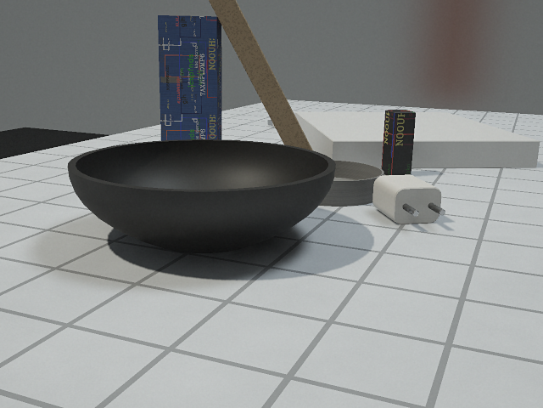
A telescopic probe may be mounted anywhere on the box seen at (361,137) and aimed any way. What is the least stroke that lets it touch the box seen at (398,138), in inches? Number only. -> 0.7
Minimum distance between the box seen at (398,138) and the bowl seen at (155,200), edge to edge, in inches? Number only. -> 6.2
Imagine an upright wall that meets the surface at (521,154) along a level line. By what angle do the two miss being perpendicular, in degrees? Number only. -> 90
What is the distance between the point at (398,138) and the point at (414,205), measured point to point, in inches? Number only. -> 6.1
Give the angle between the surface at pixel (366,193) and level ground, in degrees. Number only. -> 87
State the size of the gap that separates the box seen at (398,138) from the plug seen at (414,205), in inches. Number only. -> 4.2
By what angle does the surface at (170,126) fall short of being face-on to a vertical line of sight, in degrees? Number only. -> 90
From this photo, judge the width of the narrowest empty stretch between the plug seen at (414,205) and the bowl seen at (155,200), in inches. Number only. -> 2.1
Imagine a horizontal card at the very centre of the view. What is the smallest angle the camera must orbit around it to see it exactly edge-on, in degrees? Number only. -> 15
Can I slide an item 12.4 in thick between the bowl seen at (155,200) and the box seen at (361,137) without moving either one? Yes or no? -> No
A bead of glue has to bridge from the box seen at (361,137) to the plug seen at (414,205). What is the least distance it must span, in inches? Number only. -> 5.7
